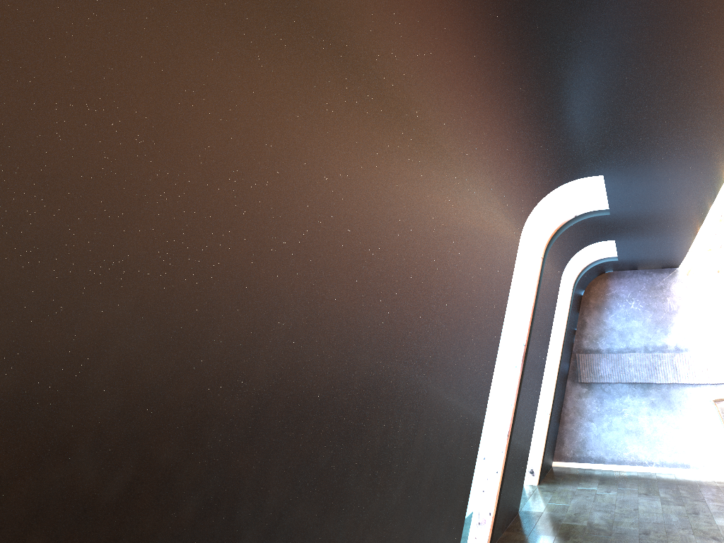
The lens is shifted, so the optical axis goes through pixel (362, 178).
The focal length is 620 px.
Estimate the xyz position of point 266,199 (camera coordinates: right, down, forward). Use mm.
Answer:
(-253, 57, 1650)

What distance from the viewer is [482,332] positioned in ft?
13.6

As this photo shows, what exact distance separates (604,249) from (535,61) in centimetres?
683

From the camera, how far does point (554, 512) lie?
7037 millimetres

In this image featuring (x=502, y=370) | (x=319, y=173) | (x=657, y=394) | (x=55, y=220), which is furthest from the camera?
(x=657, y=394)

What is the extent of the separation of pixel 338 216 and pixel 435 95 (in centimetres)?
84

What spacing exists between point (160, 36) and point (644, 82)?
2.64m

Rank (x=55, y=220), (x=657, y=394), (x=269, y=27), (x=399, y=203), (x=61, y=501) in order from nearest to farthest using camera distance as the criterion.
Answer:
(x=55, y=220)
(x=61, y=501)
(x=269, y=27)
(x=399, y=203)
(x=657, y=394)

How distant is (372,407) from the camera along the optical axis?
2.55 meters

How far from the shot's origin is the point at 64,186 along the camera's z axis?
1086 millimetres

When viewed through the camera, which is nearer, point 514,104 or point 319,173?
point 319,173

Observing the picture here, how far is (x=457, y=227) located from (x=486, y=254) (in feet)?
2.47

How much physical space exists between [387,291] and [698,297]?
29.7 feet

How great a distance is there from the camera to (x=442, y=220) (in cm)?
302

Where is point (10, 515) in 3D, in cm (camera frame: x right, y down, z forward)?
(-61, 59, 108)

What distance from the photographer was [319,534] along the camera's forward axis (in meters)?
2.26

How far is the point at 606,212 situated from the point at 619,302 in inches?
192

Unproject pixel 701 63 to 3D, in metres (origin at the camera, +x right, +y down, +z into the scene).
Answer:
(1.60, -0.54, 2.93)

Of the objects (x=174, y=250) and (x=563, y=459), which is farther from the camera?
(x=563, y=459)

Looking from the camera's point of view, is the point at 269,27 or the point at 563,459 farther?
the point at 563,459

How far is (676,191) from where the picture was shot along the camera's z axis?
518 cm

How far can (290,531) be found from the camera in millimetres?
2049

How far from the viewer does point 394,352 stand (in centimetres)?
268
